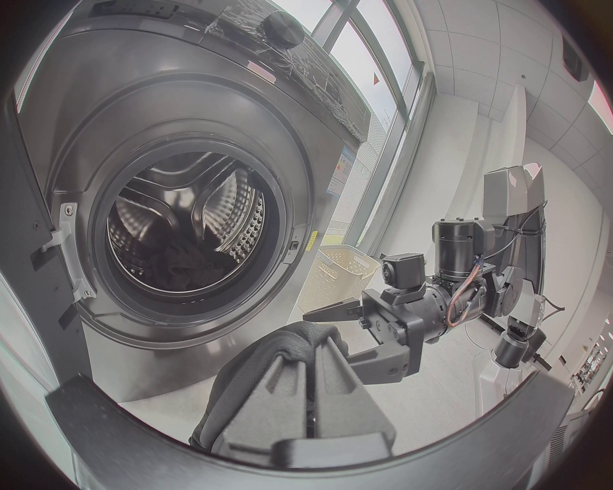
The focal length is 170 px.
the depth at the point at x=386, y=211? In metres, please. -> Its depth is about 2.039 m.
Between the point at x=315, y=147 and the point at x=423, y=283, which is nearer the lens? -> Closer: the point at x=423, y=283
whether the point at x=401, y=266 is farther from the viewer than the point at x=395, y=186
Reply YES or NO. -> NO
